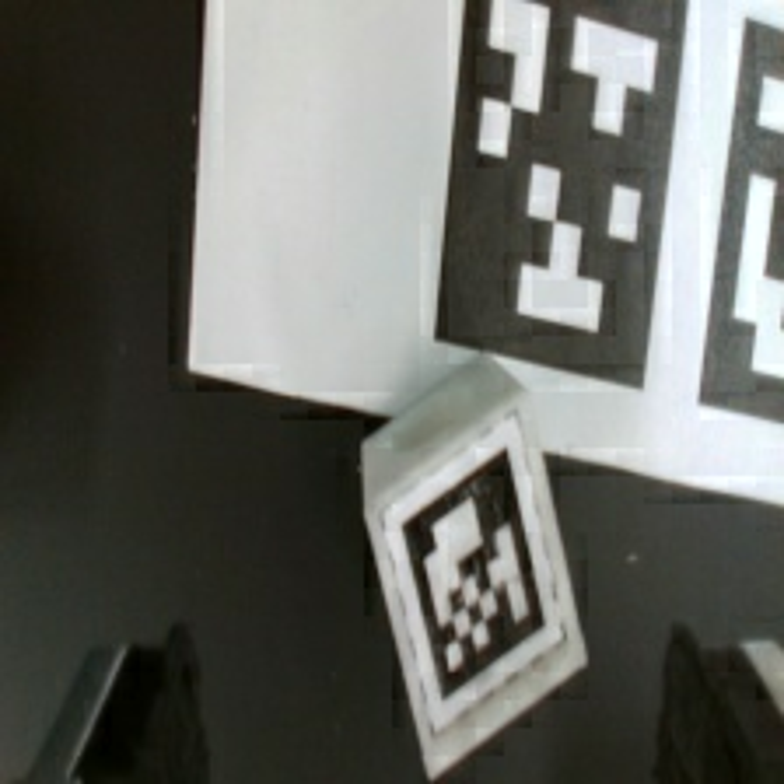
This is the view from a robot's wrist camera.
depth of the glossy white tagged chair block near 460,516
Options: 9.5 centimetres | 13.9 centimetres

9.5 centimetres

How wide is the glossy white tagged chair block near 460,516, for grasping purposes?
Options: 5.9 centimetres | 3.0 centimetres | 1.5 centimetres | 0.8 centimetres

3.0 centimetres

